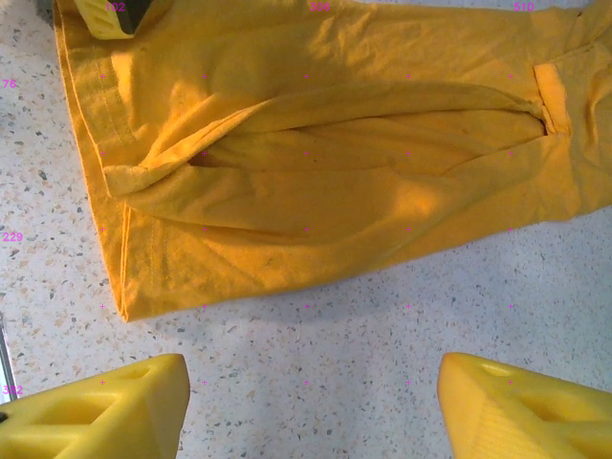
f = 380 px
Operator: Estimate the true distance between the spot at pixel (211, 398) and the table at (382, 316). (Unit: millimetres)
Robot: That's roughly 130 millimetres.
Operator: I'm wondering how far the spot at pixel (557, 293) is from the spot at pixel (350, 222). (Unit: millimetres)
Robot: Roughly 250 millimetres in a straight line.
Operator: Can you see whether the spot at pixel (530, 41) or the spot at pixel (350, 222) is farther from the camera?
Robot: My answer is the spot at pixel (530, 41).
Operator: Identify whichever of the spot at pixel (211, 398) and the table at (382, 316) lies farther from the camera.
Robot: The table at (382, 316) is the farther one.
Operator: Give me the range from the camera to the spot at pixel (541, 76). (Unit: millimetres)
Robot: I'd say 377 millimetres.
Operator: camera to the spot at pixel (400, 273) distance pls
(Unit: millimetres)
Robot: I'd estimate 285 millimetres.
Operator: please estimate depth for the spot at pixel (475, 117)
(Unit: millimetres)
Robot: 342 millimetres, roughly.
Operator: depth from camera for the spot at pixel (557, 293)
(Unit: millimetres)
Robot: That's 366 millimetres.
